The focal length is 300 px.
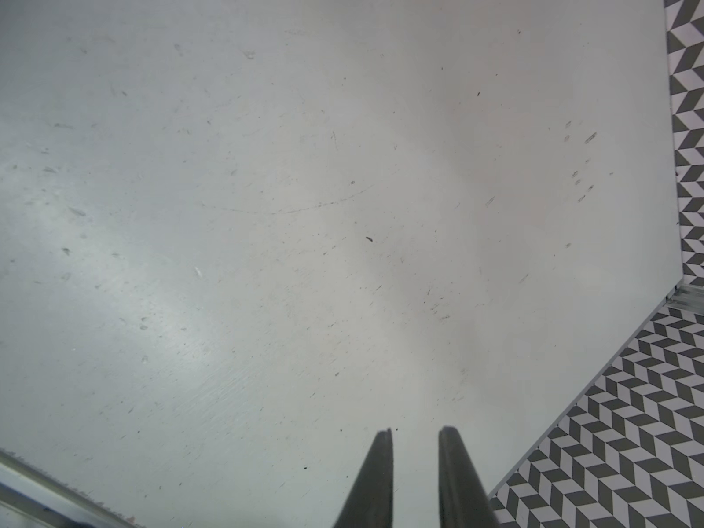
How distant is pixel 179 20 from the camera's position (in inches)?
7.25

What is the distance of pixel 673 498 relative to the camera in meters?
0.34

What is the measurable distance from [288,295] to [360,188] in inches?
3.93

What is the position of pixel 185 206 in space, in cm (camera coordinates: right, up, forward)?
(-10.7, 3.5, 20.8)

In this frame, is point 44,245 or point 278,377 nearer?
point 44,245

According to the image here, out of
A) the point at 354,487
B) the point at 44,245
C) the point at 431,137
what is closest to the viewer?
the point at 354,487

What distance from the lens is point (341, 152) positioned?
23.0cm

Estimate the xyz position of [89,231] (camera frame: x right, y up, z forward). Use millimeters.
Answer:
(-155, 18, 197)

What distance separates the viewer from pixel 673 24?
1.025 ft

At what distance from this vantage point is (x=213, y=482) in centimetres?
26.0

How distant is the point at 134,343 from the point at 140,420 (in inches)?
2.24

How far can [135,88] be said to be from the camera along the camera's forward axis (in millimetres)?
187

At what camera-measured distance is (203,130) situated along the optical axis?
20.0 cm

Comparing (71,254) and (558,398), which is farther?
(558,398)

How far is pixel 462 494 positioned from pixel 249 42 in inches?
9.34

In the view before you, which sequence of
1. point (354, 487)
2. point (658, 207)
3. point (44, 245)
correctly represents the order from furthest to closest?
point (658, 207)
point (44, 245)
point (354, 487)

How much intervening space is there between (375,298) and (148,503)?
231mm

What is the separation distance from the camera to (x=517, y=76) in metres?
0.27

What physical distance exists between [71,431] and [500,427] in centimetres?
45.4

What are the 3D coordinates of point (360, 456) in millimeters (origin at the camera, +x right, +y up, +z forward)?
(11, -188, 306)

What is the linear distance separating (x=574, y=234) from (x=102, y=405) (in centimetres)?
49.3

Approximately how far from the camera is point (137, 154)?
0.639ft

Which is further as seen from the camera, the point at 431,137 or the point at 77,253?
the point at 431,137
